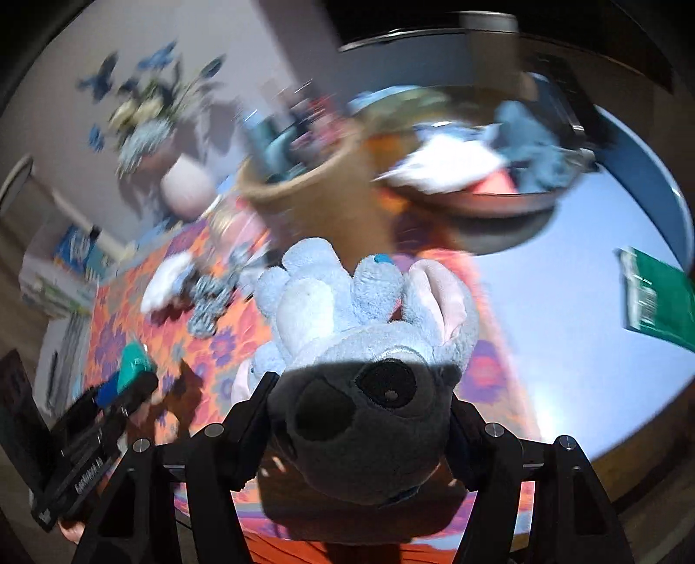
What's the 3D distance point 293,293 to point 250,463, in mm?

74 millimetres.

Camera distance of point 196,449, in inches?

2.5 inches.

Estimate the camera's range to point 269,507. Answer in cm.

16.3 centimetres.

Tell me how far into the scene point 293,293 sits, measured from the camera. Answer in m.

0.118 metres.

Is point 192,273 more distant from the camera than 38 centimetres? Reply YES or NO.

NO.

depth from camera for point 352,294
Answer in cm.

11.2 centimetres.

